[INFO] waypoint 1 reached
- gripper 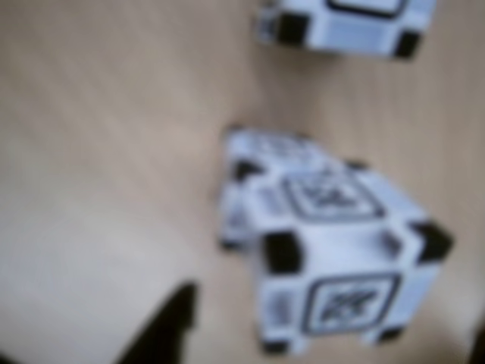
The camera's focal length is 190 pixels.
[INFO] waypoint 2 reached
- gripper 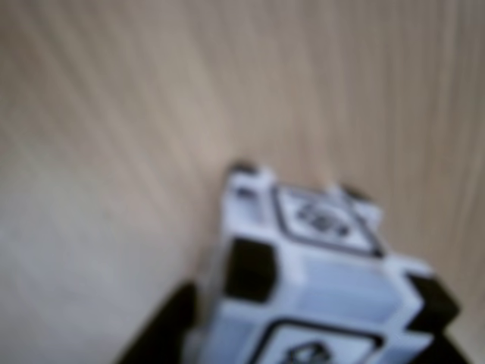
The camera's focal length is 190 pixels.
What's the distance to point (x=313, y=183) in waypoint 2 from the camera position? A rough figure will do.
9 centimeters.
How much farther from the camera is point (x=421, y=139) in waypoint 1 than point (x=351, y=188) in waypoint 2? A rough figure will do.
4 centimeters.
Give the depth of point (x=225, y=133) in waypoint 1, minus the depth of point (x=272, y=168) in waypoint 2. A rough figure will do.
4 centimeters.
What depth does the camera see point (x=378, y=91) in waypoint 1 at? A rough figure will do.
12 centimeters.
